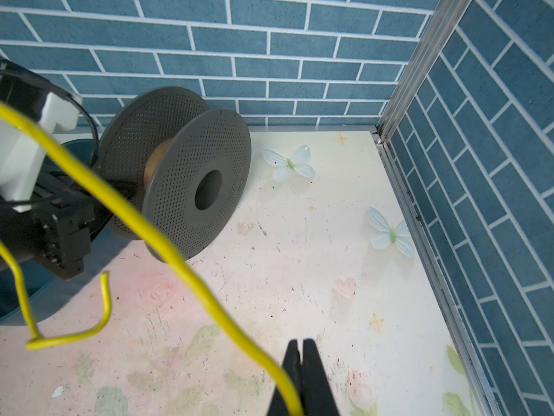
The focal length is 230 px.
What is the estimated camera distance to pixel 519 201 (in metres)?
0.294

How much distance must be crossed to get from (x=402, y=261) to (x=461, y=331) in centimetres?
16.3

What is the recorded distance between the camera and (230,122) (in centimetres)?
32.7

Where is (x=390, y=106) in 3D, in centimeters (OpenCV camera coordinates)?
(27.1, -22.3, 53.9)

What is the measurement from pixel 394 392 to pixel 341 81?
523mm

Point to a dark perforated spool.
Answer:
[173, 202]

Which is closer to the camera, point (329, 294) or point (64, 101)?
point (64, 101)

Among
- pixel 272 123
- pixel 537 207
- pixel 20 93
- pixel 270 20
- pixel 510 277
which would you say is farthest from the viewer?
pixel 272 123

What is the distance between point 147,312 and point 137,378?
73mm

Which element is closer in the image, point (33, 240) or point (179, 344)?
point (33, 240)

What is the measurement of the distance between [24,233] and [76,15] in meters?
0.344

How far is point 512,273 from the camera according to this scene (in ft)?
0.998

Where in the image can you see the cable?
(162, 242)

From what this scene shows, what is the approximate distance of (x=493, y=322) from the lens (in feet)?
1.103

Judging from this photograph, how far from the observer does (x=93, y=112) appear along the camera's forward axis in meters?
0.505

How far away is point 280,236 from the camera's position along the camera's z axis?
1.343 ft

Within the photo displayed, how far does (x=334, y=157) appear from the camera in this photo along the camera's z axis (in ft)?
1.663

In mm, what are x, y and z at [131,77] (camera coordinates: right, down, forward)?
(-256, -215, 453)

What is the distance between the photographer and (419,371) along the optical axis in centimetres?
31.7
